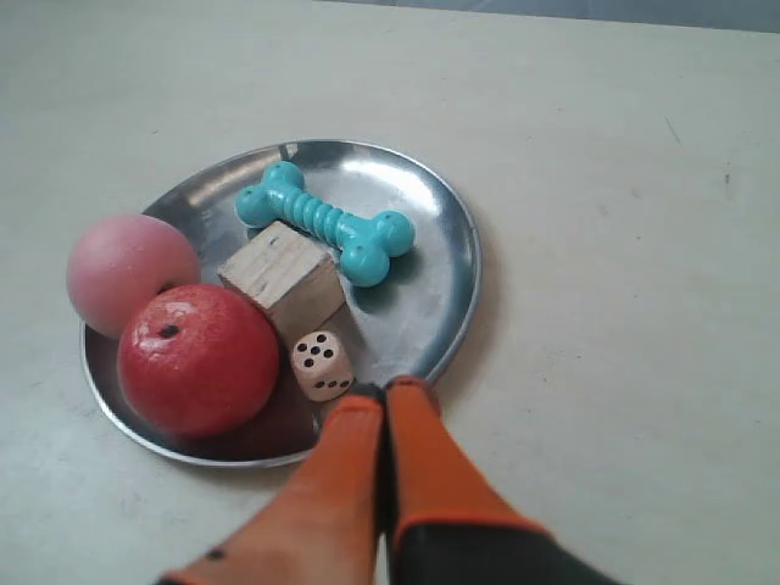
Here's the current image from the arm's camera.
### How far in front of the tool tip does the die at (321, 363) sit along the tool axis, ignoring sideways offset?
roughly 18.5 centimeters

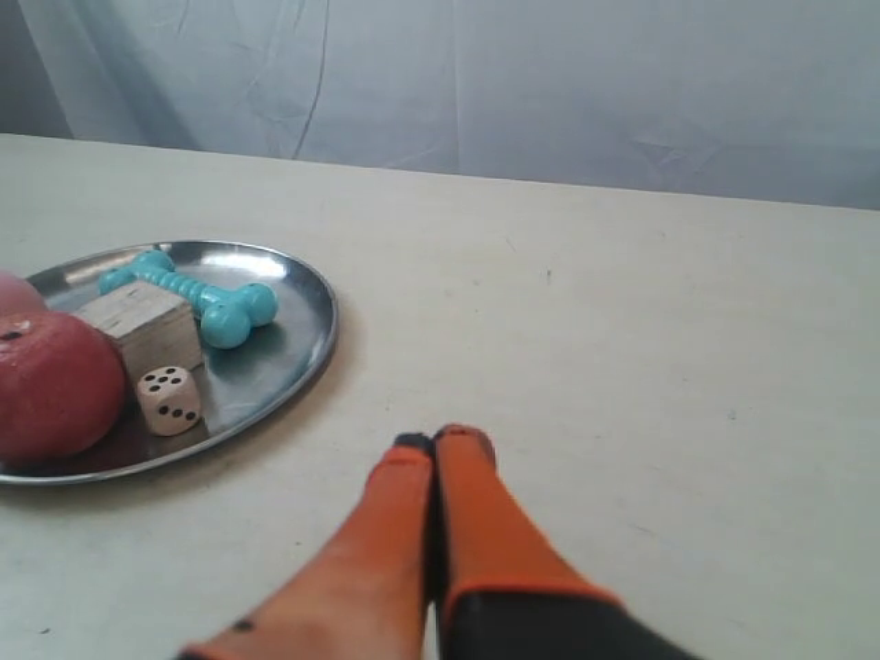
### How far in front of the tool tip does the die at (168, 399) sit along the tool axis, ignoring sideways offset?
roughly 23.3 centimeters

